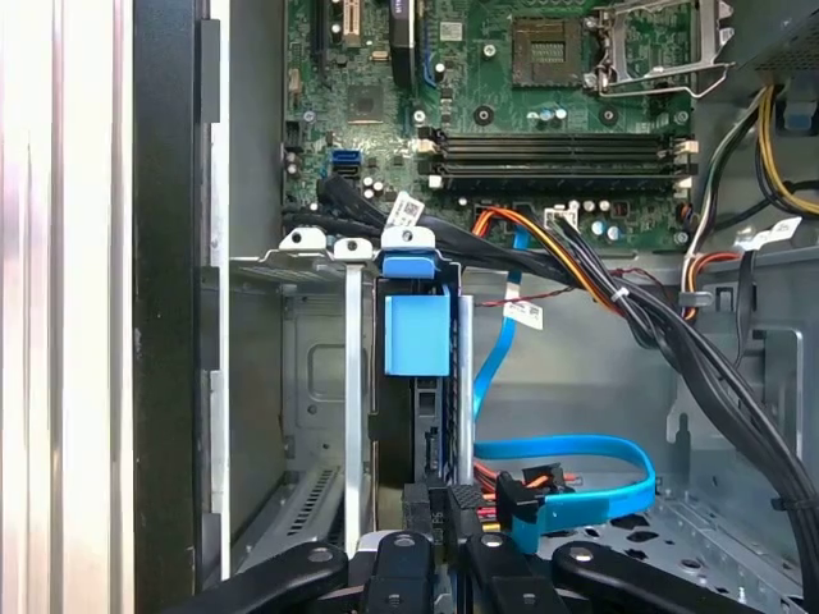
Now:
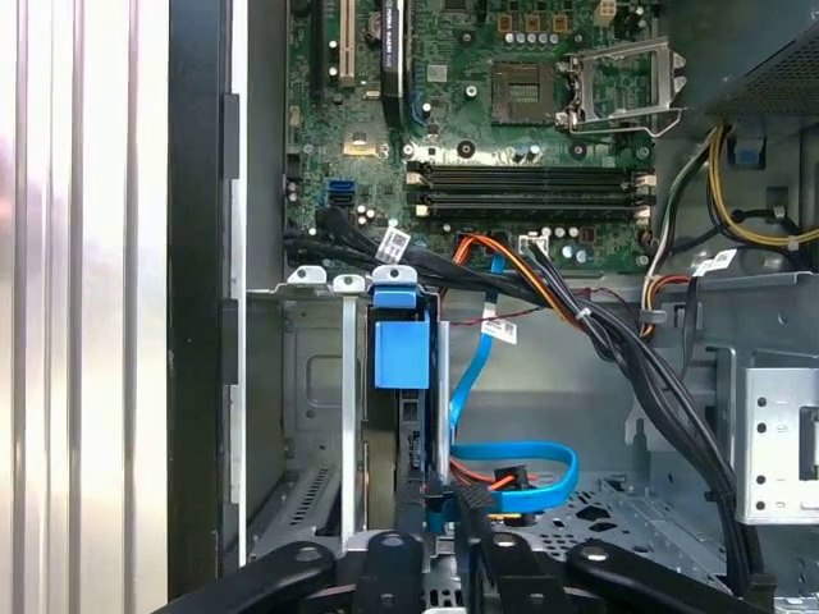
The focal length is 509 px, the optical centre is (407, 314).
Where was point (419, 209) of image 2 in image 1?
[432, 179]
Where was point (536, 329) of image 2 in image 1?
[565, 314]
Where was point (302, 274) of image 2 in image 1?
[297, 238]
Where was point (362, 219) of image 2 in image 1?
[369, 192]
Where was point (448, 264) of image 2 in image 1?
[467, 236]
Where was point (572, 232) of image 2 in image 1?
[603, 205]
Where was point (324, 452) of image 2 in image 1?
[327, 451]
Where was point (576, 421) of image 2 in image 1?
[606, 417]
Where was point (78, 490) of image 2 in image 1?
[61, 493]
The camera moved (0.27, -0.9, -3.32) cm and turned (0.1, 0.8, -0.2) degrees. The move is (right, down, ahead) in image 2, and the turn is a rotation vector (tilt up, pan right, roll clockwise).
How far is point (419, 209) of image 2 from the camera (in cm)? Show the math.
Same point in image 1: (432, 179)
Lens distortion: small
Corrected for the turn = (432, 179) rotated by (-0.1, -0.8, 0.2) degrees = (425, 180)
Disparity in y = 180 - 209 = -29 px
Pixels from centre = 180 - 314 = -134 px
Depth = (focal length * move down - pixels from centre * move ahead) / disparity = (509 * (-0.9) - (-134) * (-3.32)) / (-29) = (-458.1 - 444.88) / (-29) = -902.98 / (-29) = 31.1 cm
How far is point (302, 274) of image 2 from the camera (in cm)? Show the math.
Same point in image 1: (297, 238)
Lens distortion: small
Corrected for the turn = (297, 238) rotated by (-0.1, -0.8, 0.2) degrees = (290, 238)
Disparity in y = 238 - 274 = -36 px
Pixels from centre = 238 - 314 = -76 px
Depth = (focal length * move down - pixels from centre * move ahead) / disparity = (509 * (-0.9) - (-76) * (-3.32)) / (-36) = (-458.1 - 252.32) / (-36) = -710.42 / (-36) = 19.7 cm
